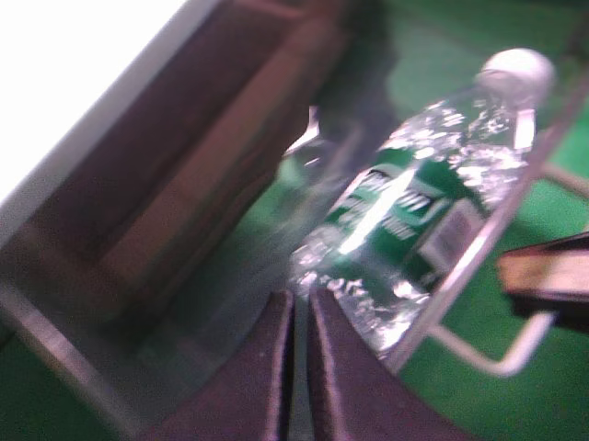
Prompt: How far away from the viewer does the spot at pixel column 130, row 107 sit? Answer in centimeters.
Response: 21.6

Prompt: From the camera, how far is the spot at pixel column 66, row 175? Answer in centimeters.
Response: 20.4

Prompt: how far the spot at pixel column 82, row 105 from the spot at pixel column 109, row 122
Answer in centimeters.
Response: 1.5

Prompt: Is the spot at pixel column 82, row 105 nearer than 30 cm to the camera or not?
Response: Yes

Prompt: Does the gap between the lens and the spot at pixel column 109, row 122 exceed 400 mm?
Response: No

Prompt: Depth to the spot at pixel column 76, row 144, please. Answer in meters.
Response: 0.202

